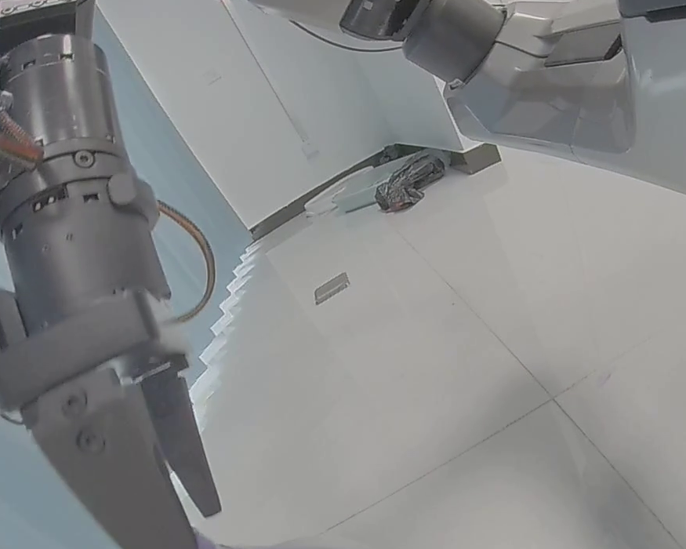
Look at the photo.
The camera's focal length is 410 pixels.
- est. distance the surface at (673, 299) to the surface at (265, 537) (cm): 76.6
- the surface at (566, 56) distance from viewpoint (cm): 24.4
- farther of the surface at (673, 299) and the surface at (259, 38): surface at (259, 38)
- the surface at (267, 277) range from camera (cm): 177.8
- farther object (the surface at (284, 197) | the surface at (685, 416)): surface at (284, 197)
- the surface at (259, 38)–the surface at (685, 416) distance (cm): 254.0
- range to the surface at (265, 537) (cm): 57.2
